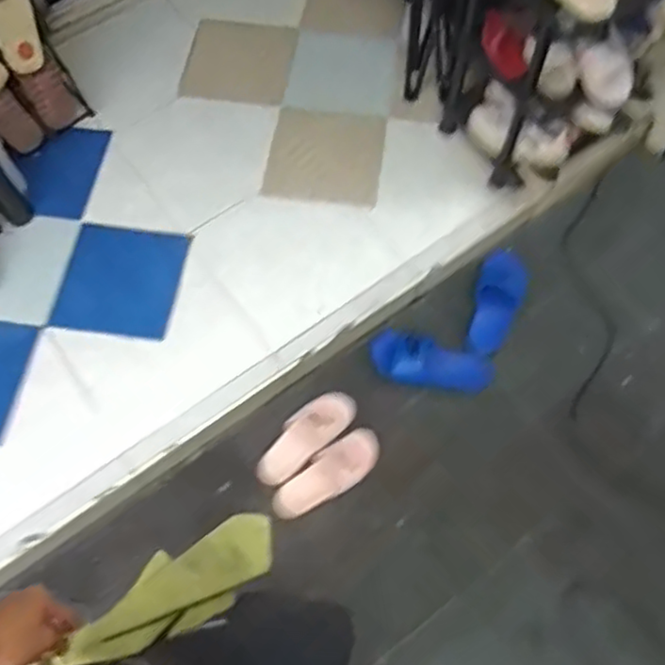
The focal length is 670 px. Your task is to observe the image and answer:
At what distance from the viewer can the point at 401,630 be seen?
4.686 ft

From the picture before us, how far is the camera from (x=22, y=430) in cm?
153.0

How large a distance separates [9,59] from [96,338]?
681 millimetres

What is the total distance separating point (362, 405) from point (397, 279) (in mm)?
324

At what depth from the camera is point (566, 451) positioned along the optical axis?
1.546 meters

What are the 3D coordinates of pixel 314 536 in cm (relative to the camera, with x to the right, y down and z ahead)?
(-4.3, 47.4, 154.8)

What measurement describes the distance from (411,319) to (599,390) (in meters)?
0.493

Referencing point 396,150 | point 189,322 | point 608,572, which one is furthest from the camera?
point 396,150

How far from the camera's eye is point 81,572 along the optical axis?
145.1 cm

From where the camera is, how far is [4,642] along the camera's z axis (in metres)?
0.603

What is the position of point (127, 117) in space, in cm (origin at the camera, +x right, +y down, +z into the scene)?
(-58.2, -61.2, 189.3)

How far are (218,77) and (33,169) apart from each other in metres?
0.580

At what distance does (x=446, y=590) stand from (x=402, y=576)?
0.098 m

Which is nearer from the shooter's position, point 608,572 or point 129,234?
point 608,572

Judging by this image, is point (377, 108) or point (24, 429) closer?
point (24, 429)

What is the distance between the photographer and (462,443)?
1.612 m

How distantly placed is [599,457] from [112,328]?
1222 millimetres

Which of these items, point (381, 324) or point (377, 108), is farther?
point (377, 108)

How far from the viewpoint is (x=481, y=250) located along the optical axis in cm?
172.4

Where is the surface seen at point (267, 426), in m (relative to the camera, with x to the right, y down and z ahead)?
(-0.156, 0.223, 1.584)

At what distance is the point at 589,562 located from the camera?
1.428 m

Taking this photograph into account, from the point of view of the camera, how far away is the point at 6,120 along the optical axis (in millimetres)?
1707

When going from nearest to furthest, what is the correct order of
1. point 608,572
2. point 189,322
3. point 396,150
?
point 608,572 < point 189,322 < point 396,150
